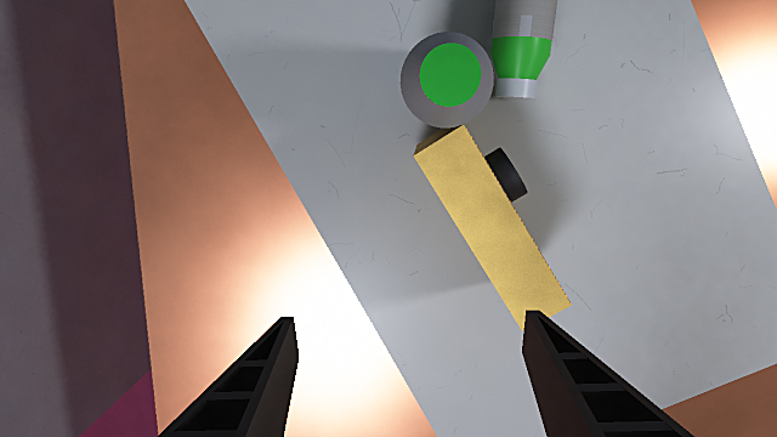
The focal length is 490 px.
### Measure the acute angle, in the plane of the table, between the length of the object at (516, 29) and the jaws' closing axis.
approximately 84 deg

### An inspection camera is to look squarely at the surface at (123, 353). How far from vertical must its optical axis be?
approximately 90 deg

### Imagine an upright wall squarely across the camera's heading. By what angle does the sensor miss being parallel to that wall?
approximately 77 deg

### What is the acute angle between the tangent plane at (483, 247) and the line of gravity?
approximately 90 deg

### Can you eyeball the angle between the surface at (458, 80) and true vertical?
approximately 90 deg

